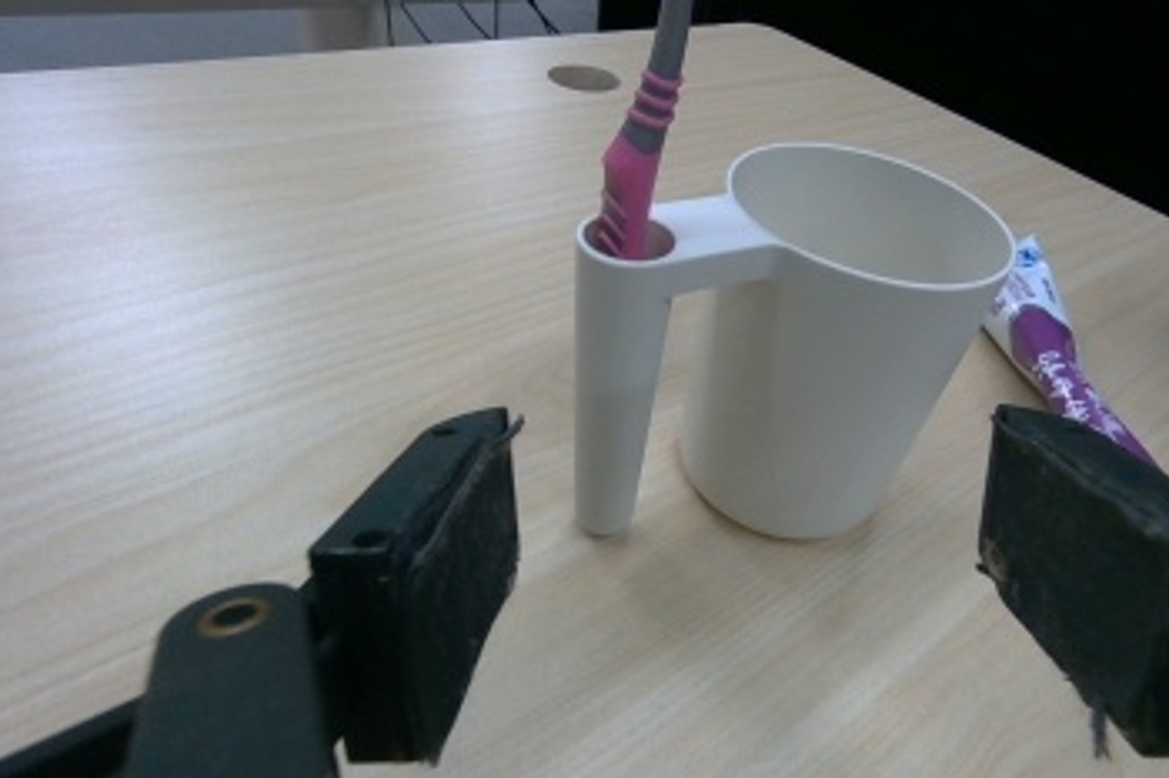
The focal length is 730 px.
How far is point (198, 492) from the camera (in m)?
0.203
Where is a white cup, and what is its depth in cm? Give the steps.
Position in the image: (840, 342)
Edges: (576, 342), (973, 342)
Size in the image = 973 − 576 = 397 px
Actual size ≈ 9.7 cm
Distance = focal length × actual size ÷ size in the image = 730 × 9.7 ÷ 397 = 17.8 cm
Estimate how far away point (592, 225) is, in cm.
15.4
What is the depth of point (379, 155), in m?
0.365
